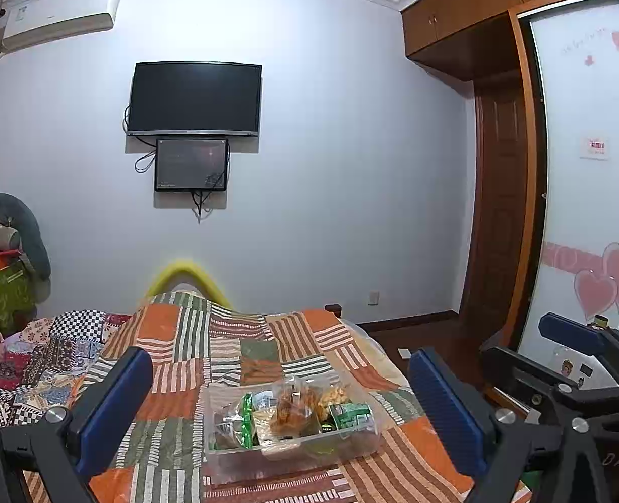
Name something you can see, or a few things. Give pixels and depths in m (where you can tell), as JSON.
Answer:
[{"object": "TV", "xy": [194, 99], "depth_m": 1.443}, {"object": "wardrobe", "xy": [599, 177]}, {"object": "clear plastic bin", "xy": [226, 462]}]

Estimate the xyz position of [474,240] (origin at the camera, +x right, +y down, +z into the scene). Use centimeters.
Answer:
(132.4, -9.4, 223.9)

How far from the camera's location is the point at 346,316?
2.10 metres

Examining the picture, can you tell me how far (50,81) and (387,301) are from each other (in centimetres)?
273.1

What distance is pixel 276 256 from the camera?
1844mm

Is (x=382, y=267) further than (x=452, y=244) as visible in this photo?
No

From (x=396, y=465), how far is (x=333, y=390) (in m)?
0.16

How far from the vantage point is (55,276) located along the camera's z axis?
1.38m

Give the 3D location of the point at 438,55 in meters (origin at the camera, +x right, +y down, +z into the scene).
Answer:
(0.945, -1.391, 1.746)

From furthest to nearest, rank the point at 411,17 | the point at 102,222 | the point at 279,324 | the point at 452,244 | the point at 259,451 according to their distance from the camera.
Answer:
the point at 452,244 > the point at 411,17 > the point at 102,222 > the point at 279,324 > the point at 259,451

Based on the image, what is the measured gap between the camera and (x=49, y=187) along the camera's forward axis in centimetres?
128.2

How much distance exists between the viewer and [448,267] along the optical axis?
2.35 m

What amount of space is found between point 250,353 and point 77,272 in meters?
1.35

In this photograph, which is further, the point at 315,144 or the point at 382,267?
the point at 382,267

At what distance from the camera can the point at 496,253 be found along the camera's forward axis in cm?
200.9

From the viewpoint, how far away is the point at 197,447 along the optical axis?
0.40 m

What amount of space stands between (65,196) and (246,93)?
1186mm

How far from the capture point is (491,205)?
6.736 feet
